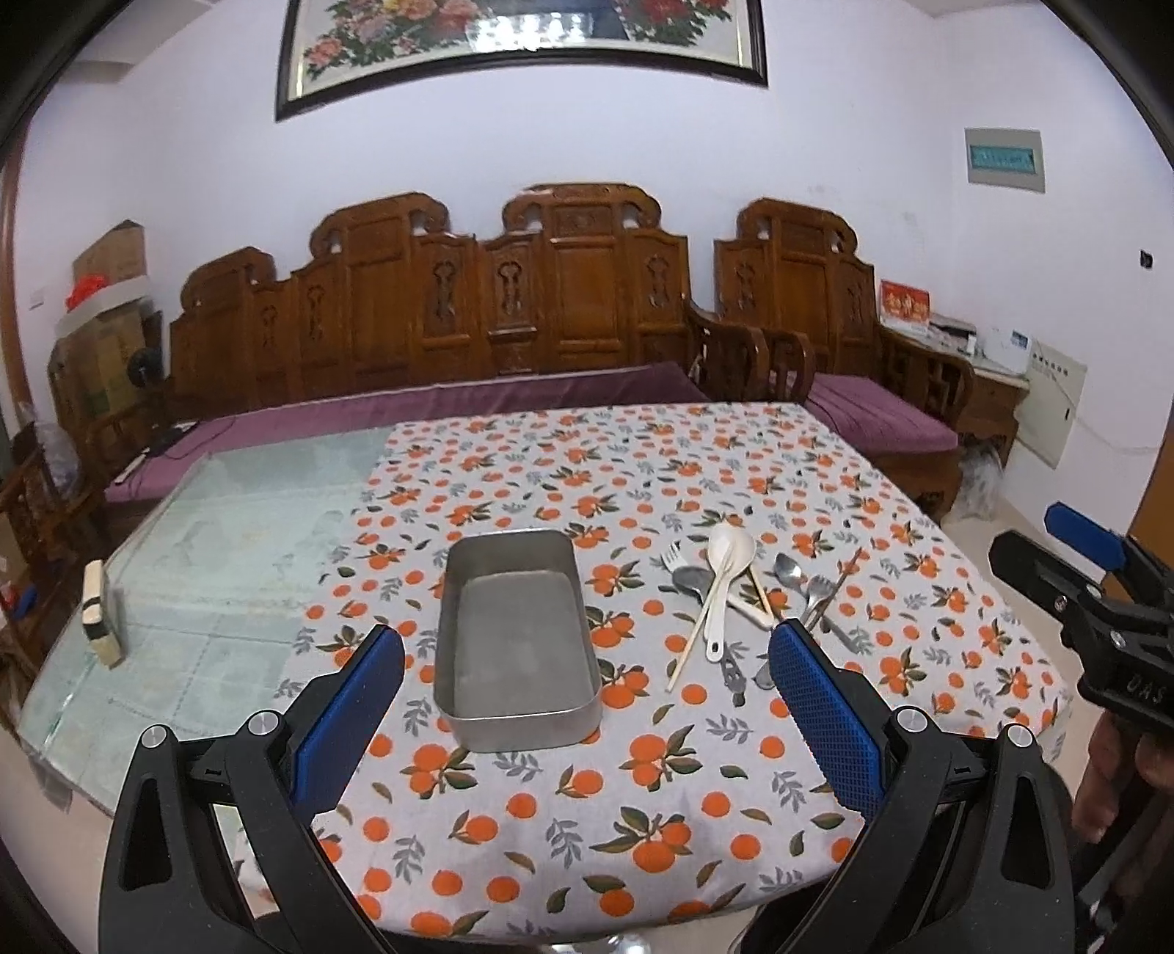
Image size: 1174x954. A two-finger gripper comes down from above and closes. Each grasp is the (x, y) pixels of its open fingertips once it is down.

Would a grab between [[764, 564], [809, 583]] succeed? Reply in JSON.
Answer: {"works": true}

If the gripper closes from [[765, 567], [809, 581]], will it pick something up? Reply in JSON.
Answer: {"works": true}

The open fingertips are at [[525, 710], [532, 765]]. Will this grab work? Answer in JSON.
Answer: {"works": true}

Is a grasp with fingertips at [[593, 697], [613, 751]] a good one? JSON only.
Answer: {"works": false, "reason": "off_balance"}

